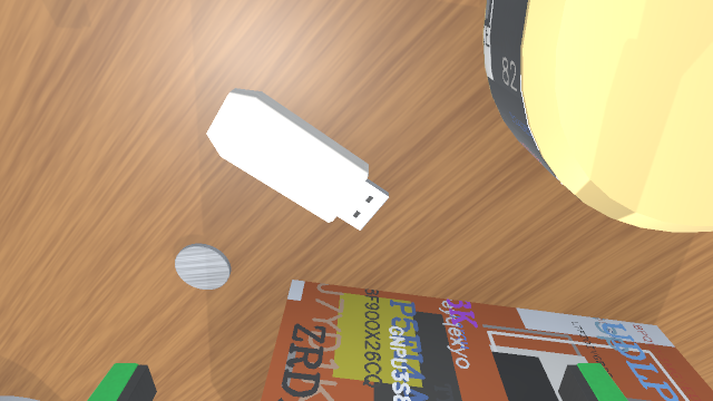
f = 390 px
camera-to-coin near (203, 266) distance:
12.9 cm
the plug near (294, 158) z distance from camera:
10.4 cm
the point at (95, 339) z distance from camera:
15.0 cm
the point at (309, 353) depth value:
10.7 cm
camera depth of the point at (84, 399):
16.7 cm
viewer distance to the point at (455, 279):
13.2 cm
